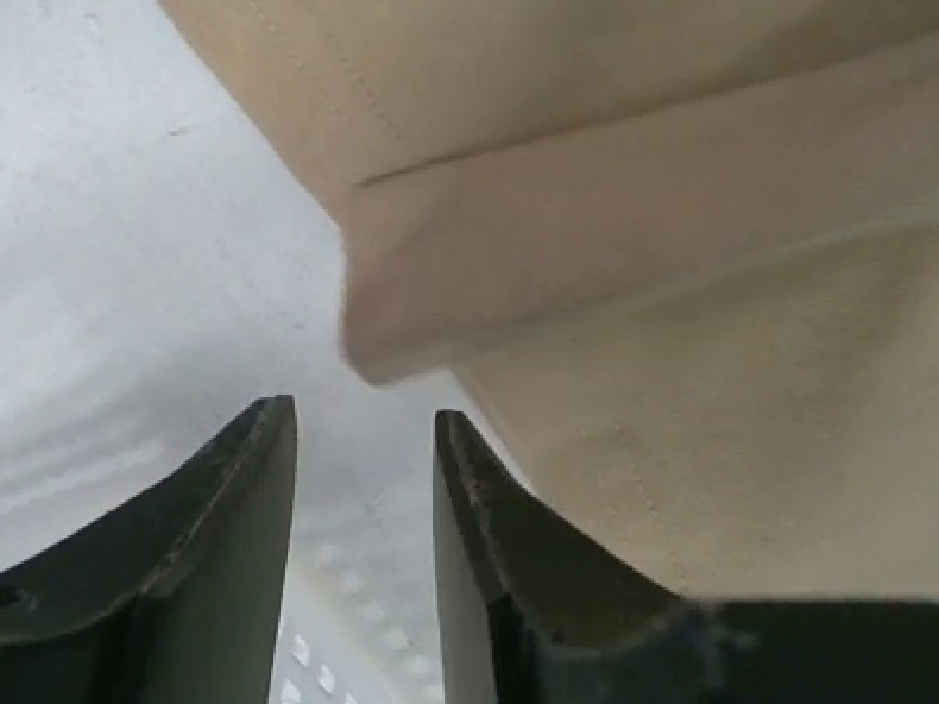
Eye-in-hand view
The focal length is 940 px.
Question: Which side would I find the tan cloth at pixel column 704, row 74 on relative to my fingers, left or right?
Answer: Right

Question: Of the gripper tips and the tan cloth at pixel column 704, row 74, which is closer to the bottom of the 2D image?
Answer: The gripper tips

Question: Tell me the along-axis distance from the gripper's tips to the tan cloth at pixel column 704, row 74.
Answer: Approx. 1.4 inches

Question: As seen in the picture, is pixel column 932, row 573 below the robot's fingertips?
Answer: Yes

